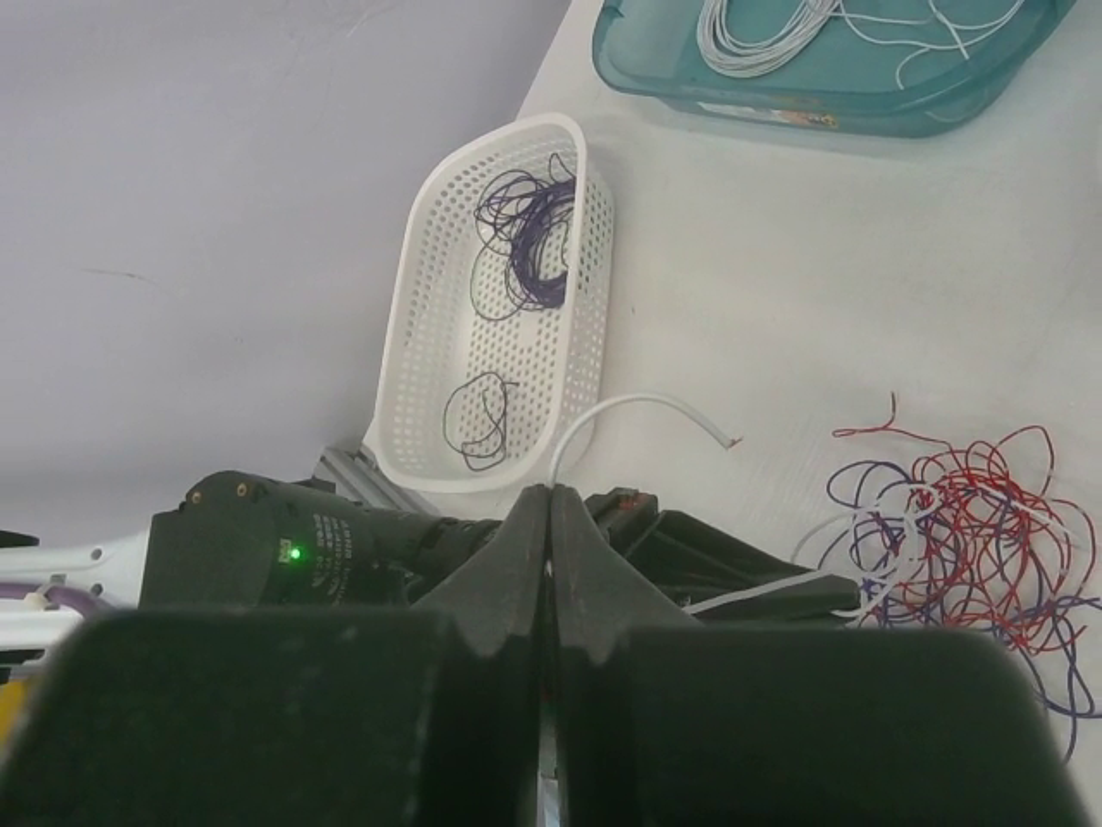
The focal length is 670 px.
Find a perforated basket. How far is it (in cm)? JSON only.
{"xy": [476, 348], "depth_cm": 72.9}
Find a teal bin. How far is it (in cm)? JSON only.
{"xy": [641, 59], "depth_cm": 62.2}
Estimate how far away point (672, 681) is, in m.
0.032
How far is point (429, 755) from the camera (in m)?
0.034
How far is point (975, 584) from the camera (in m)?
0.400
